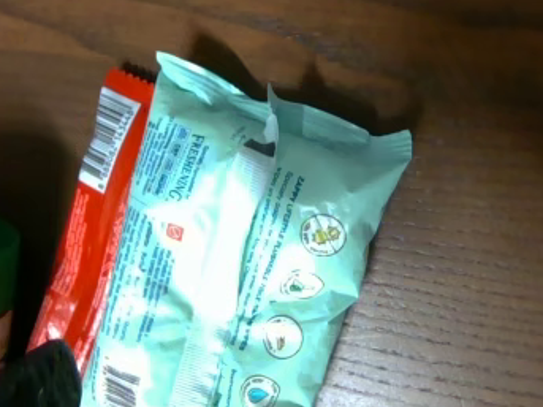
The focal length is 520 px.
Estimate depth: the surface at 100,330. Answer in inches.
About 6.5 in
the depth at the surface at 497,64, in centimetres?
About 14.1 cm
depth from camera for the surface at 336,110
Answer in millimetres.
About 158 mm
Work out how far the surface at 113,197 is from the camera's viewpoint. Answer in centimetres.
About 17.5 cm
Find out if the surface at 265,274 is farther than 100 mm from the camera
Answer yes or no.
Yes
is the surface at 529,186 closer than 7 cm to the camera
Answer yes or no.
No
